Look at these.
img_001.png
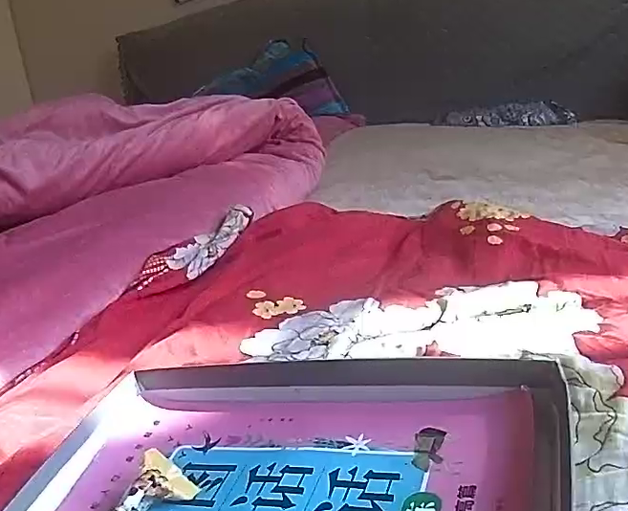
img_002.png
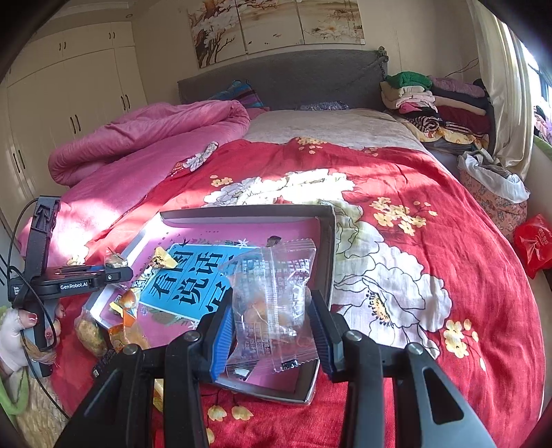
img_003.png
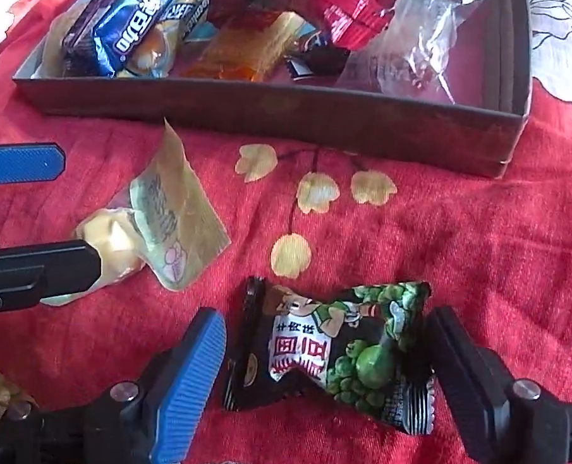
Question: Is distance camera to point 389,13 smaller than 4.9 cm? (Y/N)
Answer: N

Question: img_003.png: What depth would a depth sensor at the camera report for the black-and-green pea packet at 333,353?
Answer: 11.1 cm

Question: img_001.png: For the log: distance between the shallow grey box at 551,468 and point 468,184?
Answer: 77.5 cm

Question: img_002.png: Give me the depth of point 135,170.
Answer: 49.5 cm

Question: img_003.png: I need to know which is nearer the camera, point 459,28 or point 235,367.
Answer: point 235,367

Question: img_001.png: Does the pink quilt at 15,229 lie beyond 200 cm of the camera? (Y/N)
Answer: N

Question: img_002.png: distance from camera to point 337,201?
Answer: 31.7 cm

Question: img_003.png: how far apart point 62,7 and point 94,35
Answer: 22.9 cm

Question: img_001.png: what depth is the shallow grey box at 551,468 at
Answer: 25.8 cm

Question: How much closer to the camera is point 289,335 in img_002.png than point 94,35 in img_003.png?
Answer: 6.2 cm

